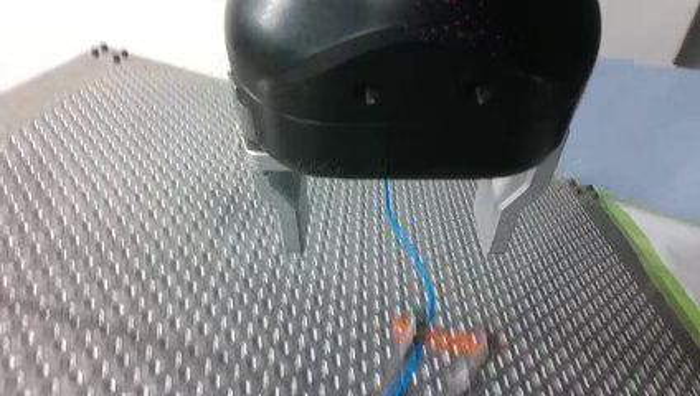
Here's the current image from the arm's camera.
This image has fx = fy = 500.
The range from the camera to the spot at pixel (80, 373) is 31.1 centimetres.
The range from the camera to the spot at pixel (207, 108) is 69.2 centimetres.
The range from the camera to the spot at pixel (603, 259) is 64.7 centimetres.
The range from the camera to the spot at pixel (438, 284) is 49.6 centimetres.
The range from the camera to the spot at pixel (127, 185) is 48.8 centimetres.
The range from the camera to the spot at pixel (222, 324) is 37.6 centimetres.
